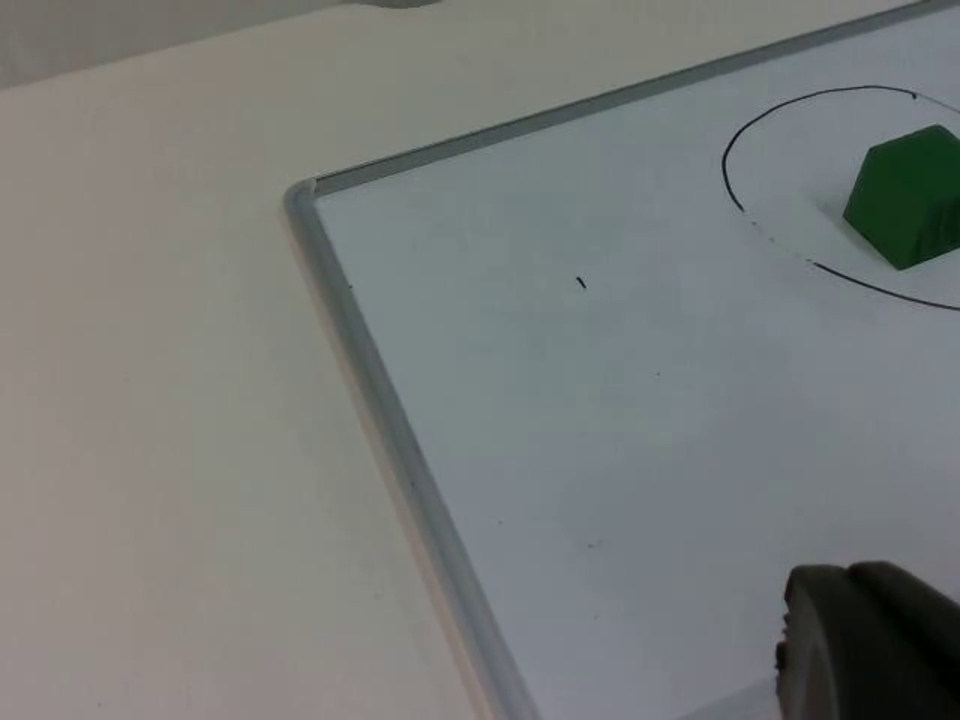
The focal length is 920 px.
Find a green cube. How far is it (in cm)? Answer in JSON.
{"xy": [905, 198], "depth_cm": 48.2}
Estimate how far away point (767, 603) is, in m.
0.39
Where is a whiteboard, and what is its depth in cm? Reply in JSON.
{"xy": [641, 398], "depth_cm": 46.3}
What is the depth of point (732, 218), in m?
0.54
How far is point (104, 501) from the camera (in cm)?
43.8
